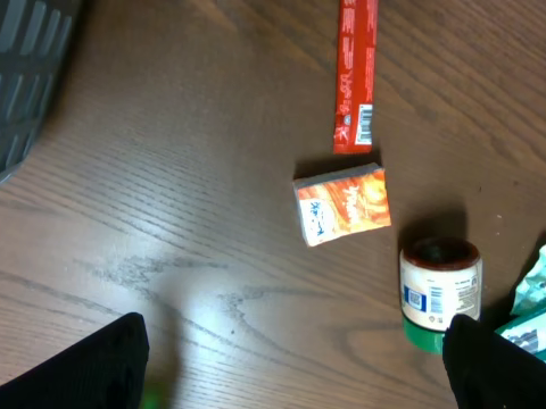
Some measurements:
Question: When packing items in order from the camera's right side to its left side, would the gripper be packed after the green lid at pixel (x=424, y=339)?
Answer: yes

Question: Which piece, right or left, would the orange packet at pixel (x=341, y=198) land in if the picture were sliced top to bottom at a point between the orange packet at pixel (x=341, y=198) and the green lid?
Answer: left

